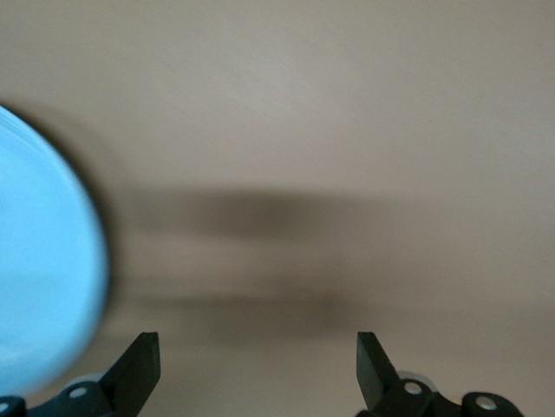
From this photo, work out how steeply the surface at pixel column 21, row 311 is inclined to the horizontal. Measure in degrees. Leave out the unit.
6

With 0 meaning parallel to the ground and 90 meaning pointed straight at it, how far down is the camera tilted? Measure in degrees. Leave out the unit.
79

